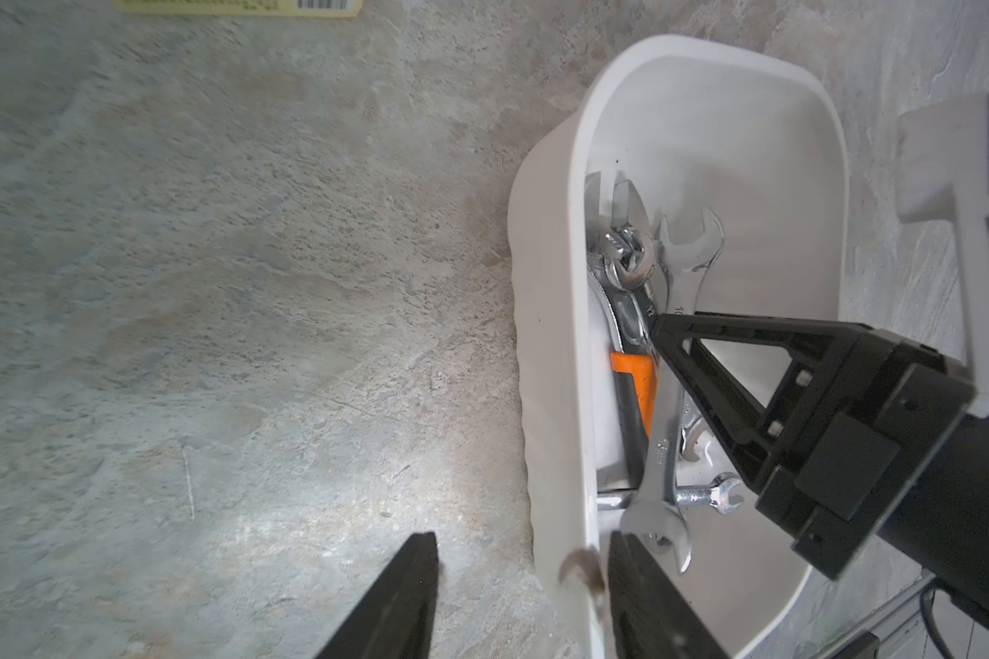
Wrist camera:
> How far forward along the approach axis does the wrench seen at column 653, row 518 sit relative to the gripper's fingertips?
7.9 centimeters
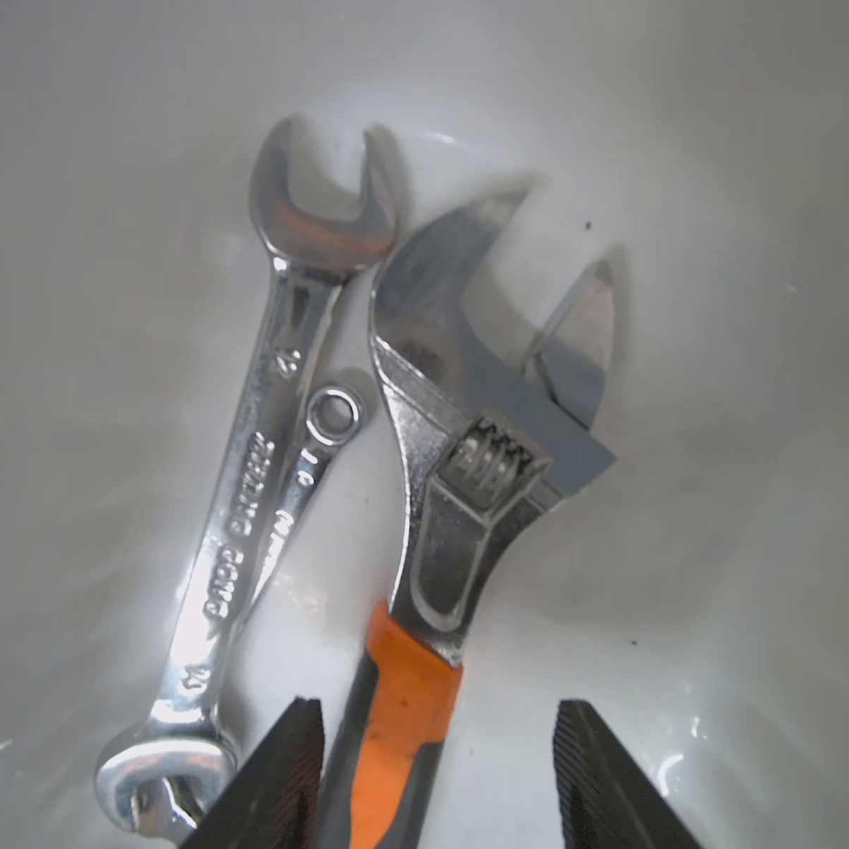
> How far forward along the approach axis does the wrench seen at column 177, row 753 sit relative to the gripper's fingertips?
1.4 centimeters
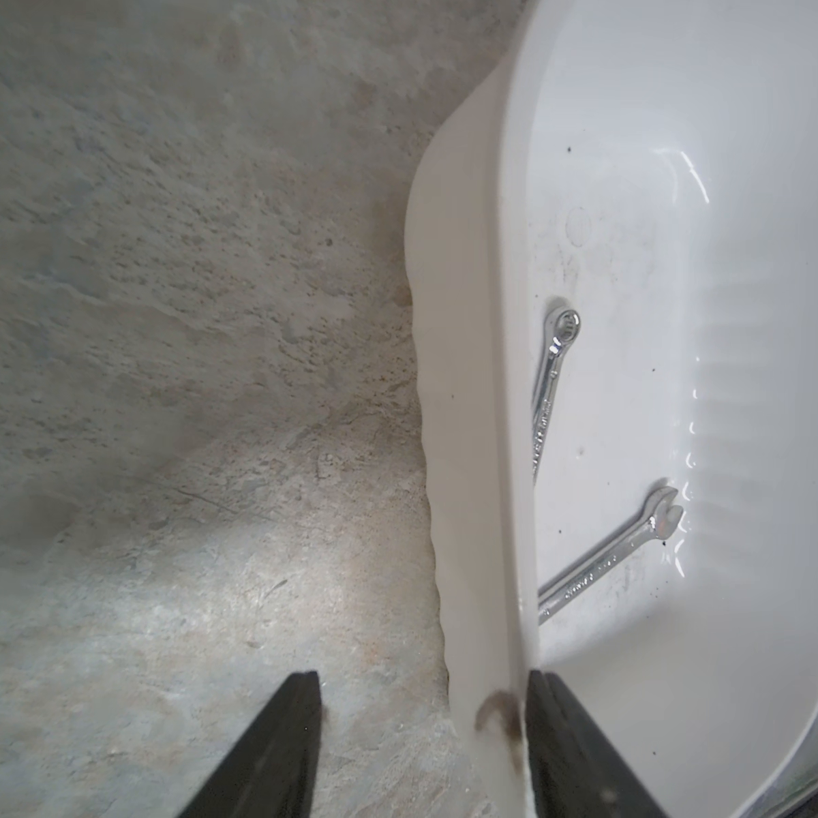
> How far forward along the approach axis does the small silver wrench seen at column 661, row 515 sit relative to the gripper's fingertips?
10.0 centimeters
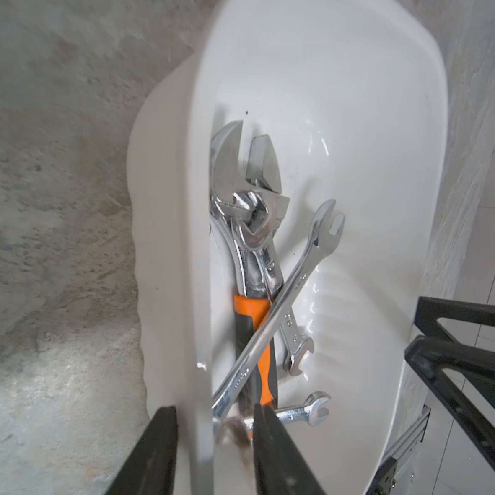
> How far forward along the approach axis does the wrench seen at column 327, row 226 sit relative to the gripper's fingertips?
9.3 centimeters
